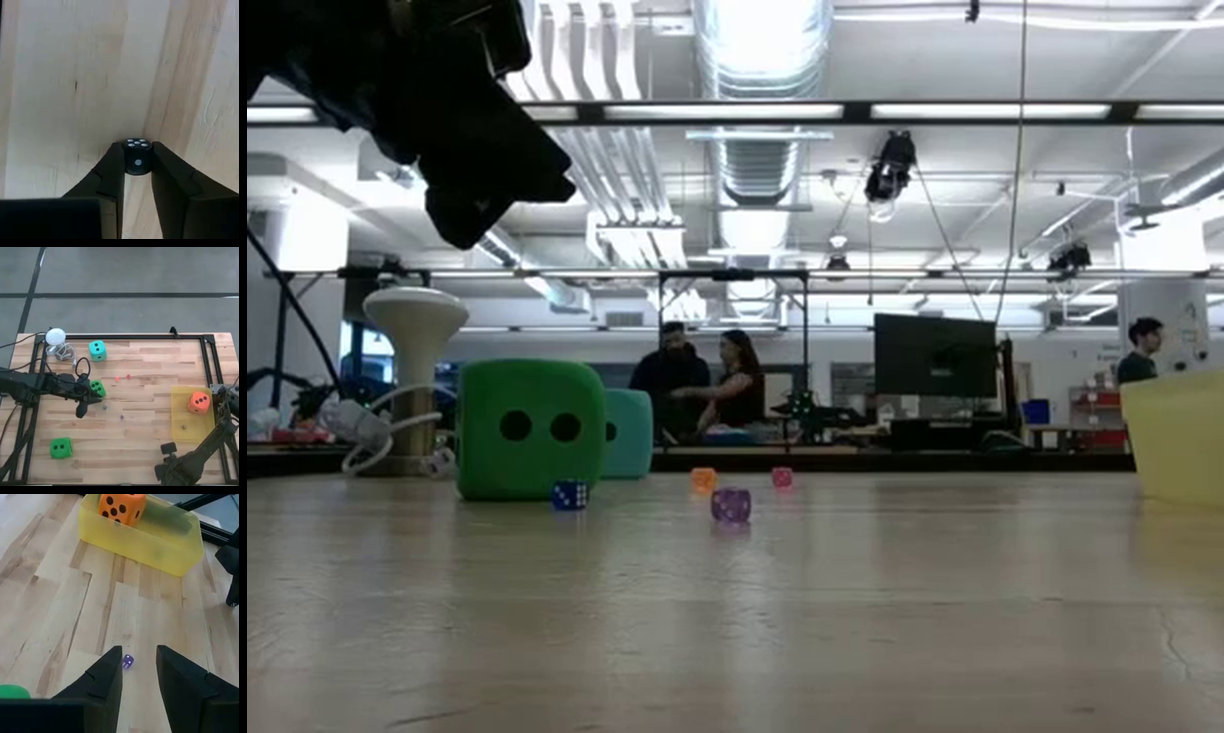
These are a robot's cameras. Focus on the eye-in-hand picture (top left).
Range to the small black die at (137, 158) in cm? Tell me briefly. Roughly 9.7 cm.
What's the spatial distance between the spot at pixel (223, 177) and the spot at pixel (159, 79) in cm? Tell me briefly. 6.5 cm
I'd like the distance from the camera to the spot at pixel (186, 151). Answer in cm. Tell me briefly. Looks like 11.2 cm.
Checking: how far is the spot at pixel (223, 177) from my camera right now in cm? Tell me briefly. About 11.8 cm.
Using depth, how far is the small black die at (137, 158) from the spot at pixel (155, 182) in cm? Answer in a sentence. I'd say 1.3 cm.
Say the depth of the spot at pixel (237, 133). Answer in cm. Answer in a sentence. The spot at pixel (237, 133) sits about 11.2 cm away.
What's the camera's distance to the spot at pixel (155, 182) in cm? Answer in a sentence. The camera is 9.5 cm from the spot at pixel (155, 182).
